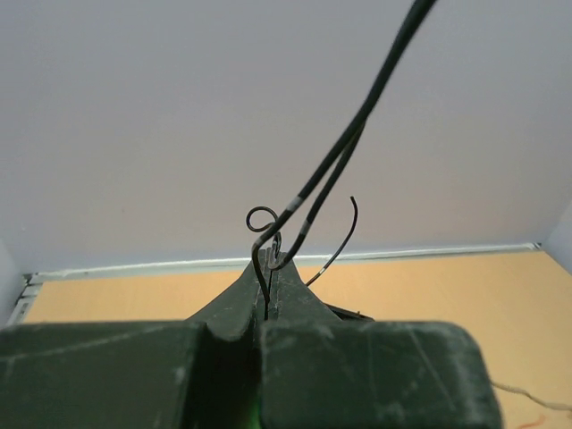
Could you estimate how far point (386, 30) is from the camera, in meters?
approximately 0.515m
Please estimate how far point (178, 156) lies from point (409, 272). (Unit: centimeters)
approximately 51.9cm
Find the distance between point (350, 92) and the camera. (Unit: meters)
approximately 0.563m
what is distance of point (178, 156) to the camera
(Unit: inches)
approximately 23.0in
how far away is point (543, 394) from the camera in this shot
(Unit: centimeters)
approximately 54.2cm
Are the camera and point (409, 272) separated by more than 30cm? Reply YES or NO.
YES
